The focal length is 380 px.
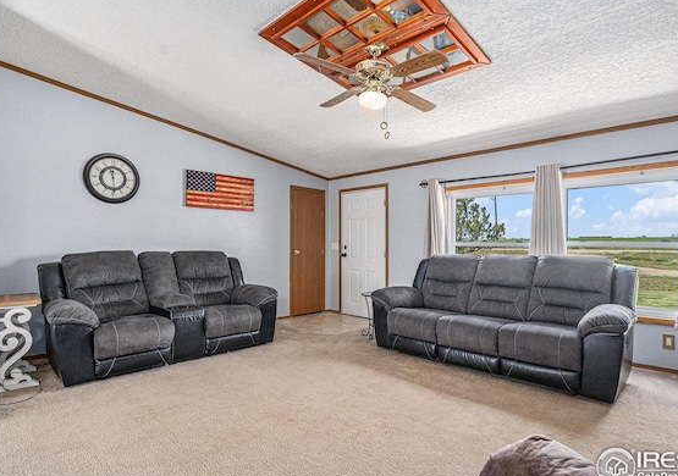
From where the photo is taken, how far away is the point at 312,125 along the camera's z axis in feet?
14.2

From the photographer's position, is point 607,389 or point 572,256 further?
point 572,256

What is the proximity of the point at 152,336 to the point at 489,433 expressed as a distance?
2.79 metres

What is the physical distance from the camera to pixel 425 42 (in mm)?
2719

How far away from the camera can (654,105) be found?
3.13 metres

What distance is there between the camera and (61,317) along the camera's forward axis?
2961 millimetres

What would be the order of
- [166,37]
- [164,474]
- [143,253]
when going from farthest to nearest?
[143,253], [166,37], [164,474]

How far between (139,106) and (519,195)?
4.53 metres

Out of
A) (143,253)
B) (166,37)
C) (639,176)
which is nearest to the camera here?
(166,37)

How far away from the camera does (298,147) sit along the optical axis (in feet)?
16.8

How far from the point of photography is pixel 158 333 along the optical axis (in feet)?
11.1

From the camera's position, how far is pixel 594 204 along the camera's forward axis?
152 inches

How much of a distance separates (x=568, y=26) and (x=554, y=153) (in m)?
1.96

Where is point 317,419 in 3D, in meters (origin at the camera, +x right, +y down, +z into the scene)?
(-0.14, 1.17, 2.41)

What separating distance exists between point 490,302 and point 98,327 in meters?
3.50

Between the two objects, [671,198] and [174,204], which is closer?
[671,198]

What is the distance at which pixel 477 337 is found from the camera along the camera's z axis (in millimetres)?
3124

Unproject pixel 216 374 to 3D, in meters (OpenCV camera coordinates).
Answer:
(-1.06, 1.19, 3.31)

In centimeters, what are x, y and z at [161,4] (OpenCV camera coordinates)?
(-117, -155, 262)

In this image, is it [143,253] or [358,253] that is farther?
[358,253]

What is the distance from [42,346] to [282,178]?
3541mm

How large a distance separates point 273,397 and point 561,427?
193 centimetres

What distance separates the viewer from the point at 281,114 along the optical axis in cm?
412
